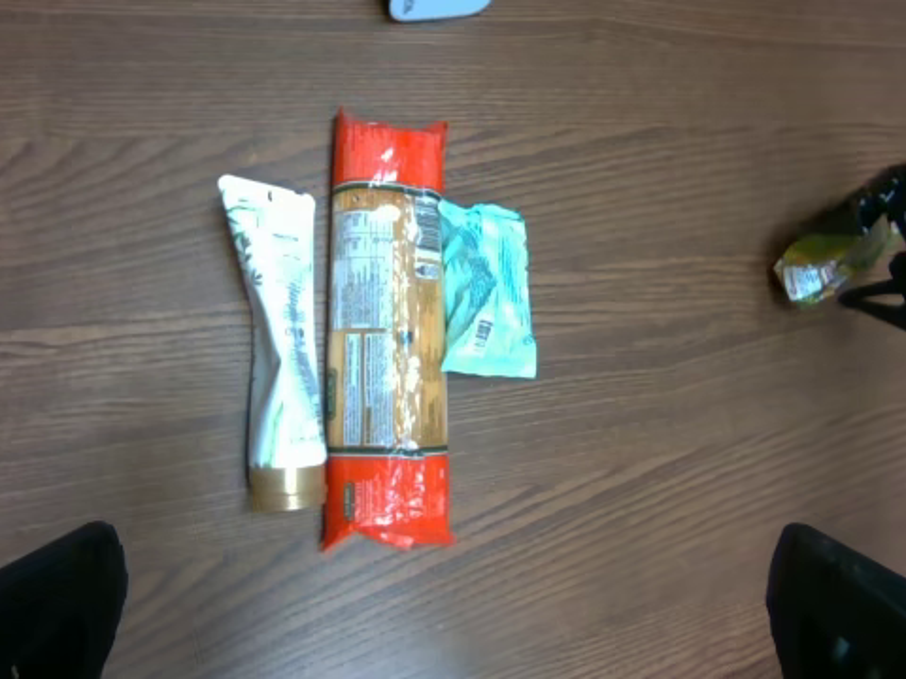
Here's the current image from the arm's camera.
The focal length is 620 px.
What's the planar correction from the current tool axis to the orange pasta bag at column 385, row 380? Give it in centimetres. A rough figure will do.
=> You'd move 3cm to the left and 13cm down.
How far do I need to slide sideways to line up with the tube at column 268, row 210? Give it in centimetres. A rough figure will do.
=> Around 11cm to the left.
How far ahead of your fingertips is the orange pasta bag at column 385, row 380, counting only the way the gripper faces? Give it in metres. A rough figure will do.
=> Approximately 0.28m.
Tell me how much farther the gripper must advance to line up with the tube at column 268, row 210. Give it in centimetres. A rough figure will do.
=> Approximately 32cm.
